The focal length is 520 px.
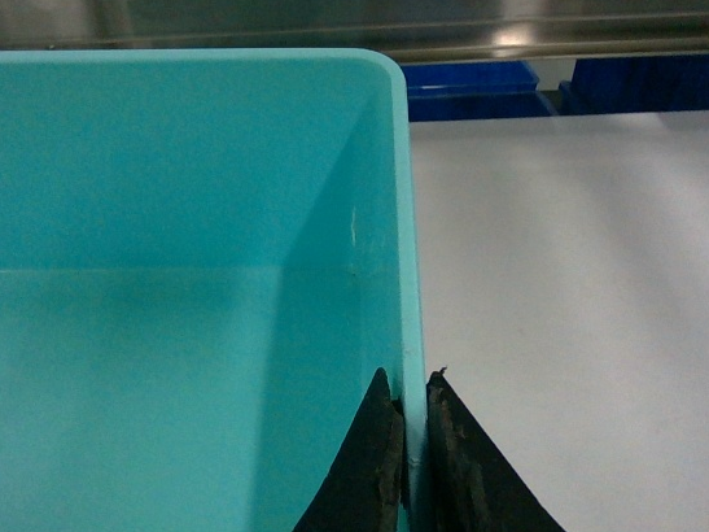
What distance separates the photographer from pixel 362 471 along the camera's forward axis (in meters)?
0.071

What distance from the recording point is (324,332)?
0.208 m

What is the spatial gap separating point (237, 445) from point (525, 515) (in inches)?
5.44

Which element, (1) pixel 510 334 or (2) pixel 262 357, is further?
(1) pixel 510 334

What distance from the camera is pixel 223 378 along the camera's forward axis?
0.199m

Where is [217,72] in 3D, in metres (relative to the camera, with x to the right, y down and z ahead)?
(-0.040, -0.058, 0.154)

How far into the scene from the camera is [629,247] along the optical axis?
1.201 feet

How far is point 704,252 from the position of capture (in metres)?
0.361

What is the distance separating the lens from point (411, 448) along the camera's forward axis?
8.3cm

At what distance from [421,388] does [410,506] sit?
0.76 inches

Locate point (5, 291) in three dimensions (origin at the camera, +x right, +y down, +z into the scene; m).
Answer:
(-0.148, 0.011, 0.223)

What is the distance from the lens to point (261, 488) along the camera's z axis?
0.175 meters

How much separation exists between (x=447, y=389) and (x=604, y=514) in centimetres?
20.7

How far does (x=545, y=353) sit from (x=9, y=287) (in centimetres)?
27.5

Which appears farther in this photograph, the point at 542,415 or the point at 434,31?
the point at 434,31

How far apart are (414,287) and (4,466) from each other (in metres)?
0.169

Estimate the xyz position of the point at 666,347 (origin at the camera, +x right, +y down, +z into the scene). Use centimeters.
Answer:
(18.7, 4.9, 30.8)

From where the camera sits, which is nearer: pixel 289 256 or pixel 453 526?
pixel 453 526

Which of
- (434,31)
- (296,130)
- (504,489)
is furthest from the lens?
(434,31)

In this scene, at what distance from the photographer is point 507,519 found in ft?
0.210

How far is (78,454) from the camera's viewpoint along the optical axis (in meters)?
0.184

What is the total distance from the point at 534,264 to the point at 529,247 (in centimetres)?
1.6

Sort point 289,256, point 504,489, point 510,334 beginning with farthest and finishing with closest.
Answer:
1. point 510,334
2. point 289,256
3. point 504,489
